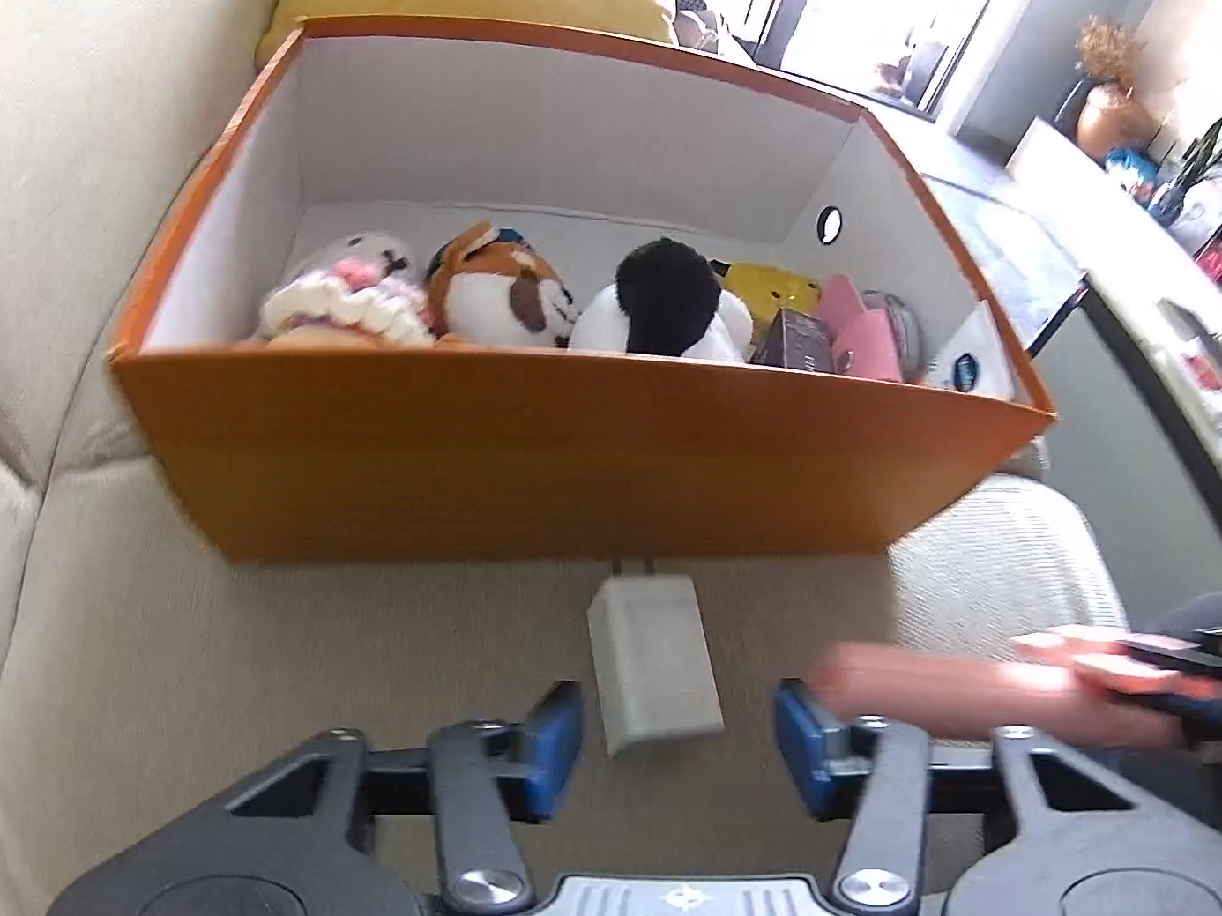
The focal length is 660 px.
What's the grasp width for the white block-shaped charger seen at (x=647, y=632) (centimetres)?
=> 3.7
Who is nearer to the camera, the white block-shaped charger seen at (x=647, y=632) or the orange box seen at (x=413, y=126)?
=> white block-shaped charger
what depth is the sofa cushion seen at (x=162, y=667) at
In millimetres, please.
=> 170
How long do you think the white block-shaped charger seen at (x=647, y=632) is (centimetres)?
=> 5.4
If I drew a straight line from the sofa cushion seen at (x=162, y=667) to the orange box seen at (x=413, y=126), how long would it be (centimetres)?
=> 25.5
